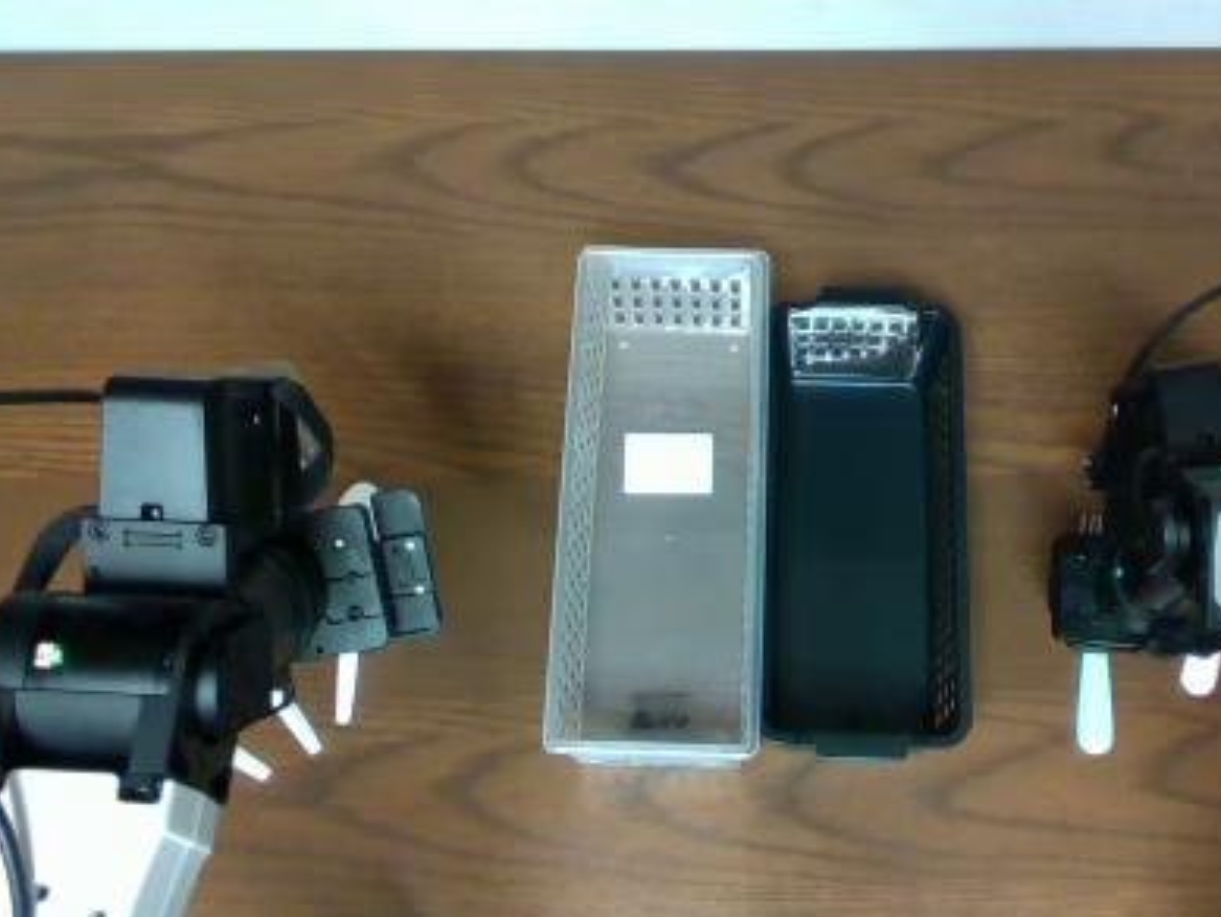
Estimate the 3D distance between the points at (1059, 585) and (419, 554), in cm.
38.6
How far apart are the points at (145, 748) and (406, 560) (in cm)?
22.1
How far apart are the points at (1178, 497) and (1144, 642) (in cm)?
17.1
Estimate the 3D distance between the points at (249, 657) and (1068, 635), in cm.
50.2
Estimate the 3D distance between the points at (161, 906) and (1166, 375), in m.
0.540
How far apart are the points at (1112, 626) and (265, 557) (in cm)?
49.0
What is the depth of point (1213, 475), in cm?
67.7
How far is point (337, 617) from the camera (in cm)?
63.0
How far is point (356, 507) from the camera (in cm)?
62.2
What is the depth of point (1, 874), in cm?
42.5
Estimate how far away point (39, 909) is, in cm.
42.1
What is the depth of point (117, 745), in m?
0.437
